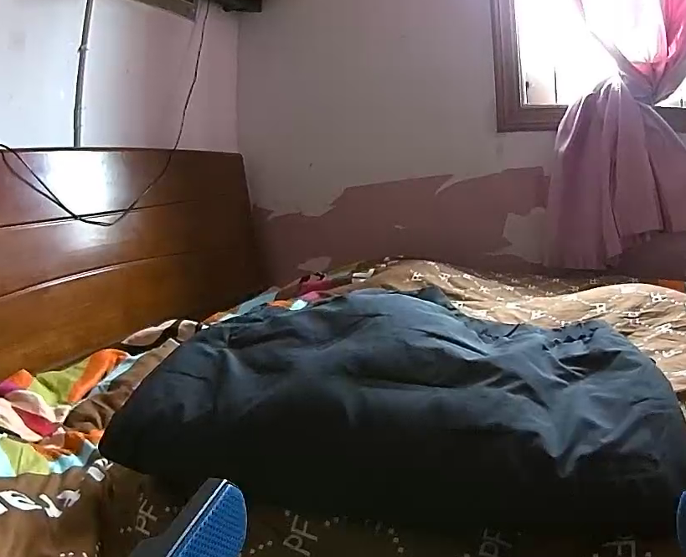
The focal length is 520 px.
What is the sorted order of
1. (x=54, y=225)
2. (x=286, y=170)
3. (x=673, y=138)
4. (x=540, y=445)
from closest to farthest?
(x=540, y=445) → (x=54, y=225) → (x=673, y=138) → (x=286, y=170)

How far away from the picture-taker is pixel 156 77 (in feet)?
4.660

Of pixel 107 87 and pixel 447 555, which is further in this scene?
pixel 107 87

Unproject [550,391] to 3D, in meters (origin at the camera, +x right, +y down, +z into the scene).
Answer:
(0.170, 0.093, 0.396)

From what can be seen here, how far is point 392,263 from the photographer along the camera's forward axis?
1389 millimetres

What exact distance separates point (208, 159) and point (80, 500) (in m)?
1.269

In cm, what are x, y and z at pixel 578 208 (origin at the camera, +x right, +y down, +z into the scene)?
(62.8, -20.4, 129.9)

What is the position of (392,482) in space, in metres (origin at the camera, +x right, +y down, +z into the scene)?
(0.032, 0.146, 0.353)

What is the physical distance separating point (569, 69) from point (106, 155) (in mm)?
1287

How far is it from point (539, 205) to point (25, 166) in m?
1.344

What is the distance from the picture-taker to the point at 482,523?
331 millimetres

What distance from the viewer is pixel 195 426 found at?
0.417m

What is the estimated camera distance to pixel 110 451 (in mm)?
446

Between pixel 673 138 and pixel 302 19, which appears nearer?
pixel 673 138

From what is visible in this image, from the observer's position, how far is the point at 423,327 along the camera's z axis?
449 millimetres

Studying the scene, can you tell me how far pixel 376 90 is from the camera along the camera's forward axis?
5.234 feet

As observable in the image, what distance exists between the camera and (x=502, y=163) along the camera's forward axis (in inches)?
57.43

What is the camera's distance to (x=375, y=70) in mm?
1587

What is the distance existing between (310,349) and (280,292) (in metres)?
0.907

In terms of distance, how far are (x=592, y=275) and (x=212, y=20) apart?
1496 mm

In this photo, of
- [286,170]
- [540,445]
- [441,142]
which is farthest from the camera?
[286,170]

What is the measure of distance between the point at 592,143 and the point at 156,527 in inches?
52.91

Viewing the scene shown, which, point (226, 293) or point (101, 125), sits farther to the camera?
point (226, 293)
